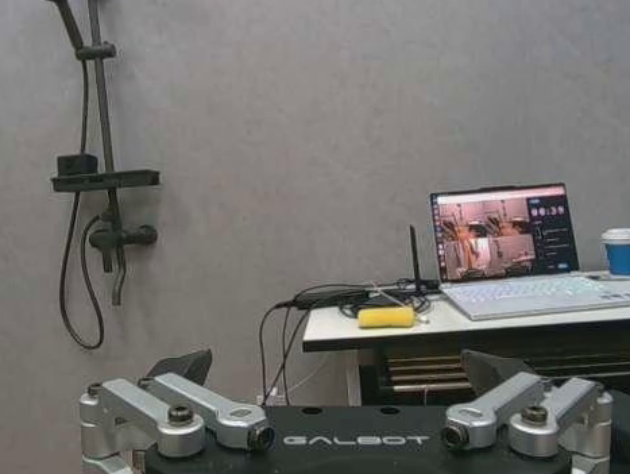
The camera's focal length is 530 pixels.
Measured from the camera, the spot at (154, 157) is 1538 millimeters away.
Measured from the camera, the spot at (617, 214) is 1481 millimeters away.
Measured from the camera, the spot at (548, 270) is 1294 millimeters away.
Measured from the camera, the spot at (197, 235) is 1550 millimeters away.
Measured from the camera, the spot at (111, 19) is 1511 millimeters away.
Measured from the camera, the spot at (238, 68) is 1503 millimeters away.
